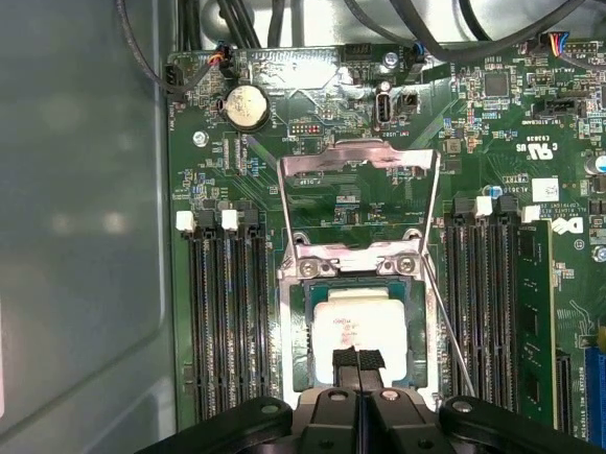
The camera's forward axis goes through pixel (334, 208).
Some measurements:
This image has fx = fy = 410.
Estimate the offset from the camera to the cpu in centimetres, expressed along x right, y down, z forward.
Answer: (1.2, 5.2, 18.5)
Could you estimate the x, y, z coordinates of the dark socket relative to the camera? I'd like them in centimetres, and the axes are x right, y down, z forward.
Answer: (-1.1, 5.0, 19.9)
position of the coin battery wrt camera, x right, y down, z forward, units centimetres?
Answer: (-4.2, -4.9, 19.8)
